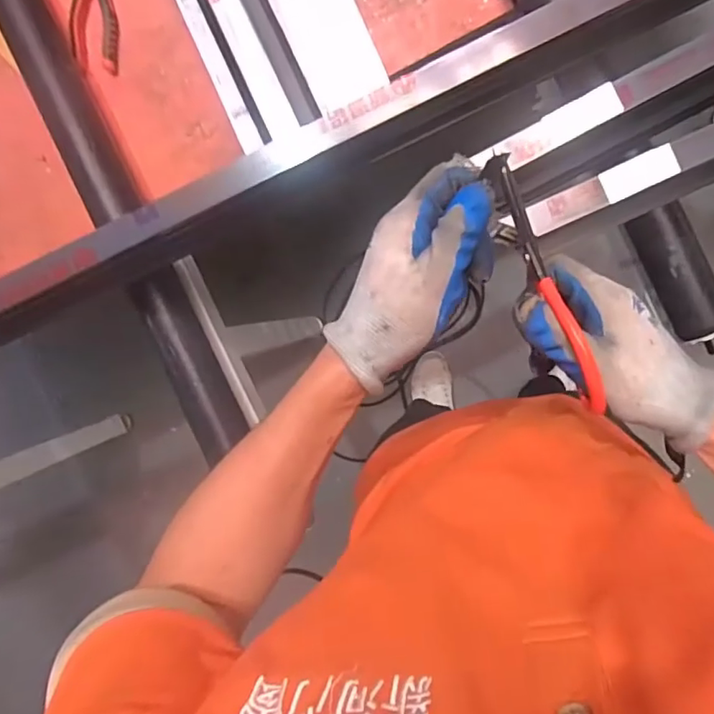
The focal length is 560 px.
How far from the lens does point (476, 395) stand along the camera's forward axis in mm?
1493

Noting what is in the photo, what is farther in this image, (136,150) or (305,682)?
(136,150)

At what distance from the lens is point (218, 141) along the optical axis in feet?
2.45

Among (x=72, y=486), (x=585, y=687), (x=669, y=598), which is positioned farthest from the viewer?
(x=72, y=486)

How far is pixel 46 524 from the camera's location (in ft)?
6.62

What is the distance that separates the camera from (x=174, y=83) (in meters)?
0.75

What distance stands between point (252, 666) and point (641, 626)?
6.91 inches

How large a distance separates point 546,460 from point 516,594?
0.487 ft

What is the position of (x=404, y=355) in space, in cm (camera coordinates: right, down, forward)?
(3.1, -0.1, 34.6)

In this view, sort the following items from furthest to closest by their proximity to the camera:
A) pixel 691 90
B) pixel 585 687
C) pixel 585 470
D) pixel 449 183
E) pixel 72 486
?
pixel 72 486, pixel 691 90, pixel 585 470, pixel 449 183, pixel 585 687

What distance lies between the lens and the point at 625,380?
0.33 metres

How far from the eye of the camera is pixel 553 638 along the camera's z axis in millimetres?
241

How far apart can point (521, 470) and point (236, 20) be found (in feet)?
1.58

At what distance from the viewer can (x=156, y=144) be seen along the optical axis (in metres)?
0.76

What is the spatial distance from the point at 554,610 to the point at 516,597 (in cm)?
1.9

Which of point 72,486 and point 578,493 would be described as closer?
point 578,493

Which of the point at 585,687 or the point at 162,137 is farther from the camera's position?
the point at 162,137

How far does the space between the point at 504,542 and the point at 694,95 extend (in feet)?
1.89

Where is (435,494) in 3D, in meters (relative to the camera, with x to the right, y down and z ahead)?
(0.053, 0.090, 0.371)

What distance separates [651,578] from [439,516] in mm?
121

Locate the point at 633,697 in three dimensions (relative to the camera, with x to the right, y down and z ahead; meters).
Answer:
(0.103, 0.126, 0.206)

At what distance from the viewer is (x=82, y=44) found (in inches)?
28.94

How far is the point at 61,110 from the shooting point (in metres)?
0.70
